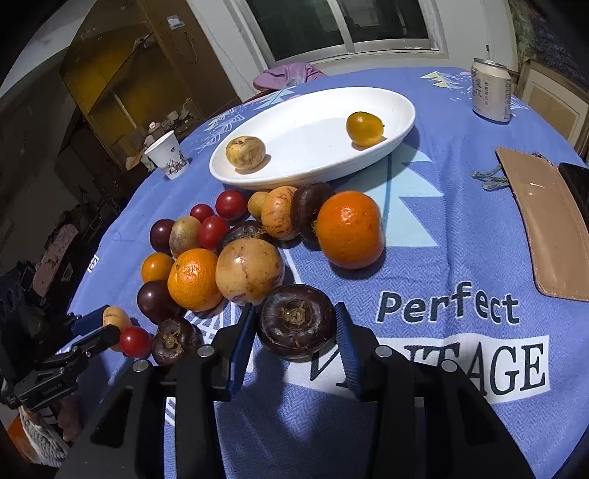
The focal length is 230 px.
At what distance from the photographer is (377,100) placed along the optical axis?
0.819ft

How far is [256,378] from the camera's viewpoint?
11.8 cm

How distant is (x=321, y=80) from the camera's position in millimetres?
470

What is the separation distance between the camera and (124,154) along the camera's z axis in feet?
4.585

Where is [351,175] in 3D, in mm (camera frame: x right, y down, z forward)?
(52, -72, 201)

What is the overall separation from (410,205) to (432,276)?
2.53 inches

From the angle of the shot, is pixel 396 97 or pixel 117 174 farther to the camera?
pixel 117 174

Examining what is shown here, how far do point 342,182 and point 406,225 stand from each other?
3.04 inches

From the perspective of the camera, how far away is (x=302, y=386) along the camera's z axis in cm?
10.7

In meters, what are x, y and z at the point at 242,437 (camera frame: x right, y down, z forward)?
(-0.030, 0.104, 0.093)

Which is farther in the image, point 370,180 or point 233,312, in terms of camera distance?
point 370,180

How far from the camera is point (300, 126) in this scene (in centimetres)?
29.8

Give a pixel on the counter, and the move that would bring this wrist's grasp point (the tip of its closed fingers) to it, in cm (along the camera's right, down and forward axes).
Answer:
(442, 240), offset (9.6, -4.4, -0.1)

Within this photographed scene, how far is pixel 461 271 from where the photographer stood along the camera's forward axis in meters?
0.104

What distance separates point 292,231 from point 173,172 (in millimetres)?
357

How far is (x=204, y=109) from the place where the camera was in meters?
1.048

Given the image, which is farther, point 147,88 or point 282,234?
point 147,88

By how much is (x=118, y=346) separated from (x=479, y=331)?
262 mm
